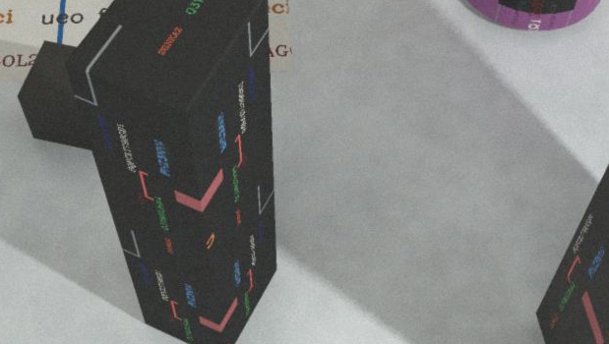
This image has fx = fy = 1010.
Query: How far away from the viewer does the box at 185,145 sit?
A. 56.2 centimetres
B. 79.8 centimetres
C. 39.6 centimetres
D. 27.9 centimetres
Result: D. 27.9 centimetres
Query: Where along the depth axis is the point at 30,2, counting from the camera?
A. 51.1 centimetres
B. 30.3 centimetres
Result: A. 51.1 centimetres
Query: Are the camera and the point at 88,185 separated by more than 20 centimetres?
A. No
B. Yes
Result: B. Yes
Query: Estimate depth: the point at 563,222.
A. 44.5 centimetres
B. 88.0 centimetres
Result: A. 44.5 centimetres
